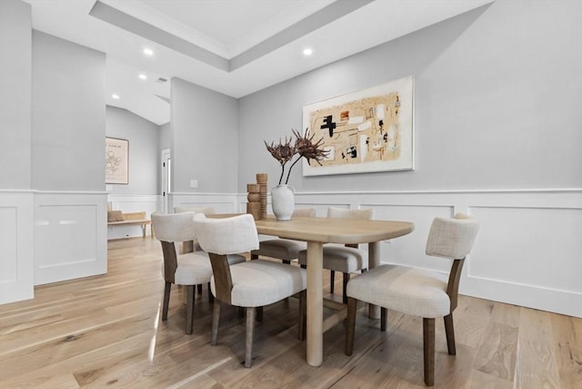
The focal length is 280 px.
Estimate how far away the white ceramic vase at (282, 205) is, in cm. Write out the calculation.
Edges: (282, 184), (282, 221)
Physical size ≈ 26.5 cm
Apparent size = 221 − 184 = 37 px
Distance = focal length × physical size ÷ apparent size = 280 × 26.5 ÷ 37 = 200.5 cm
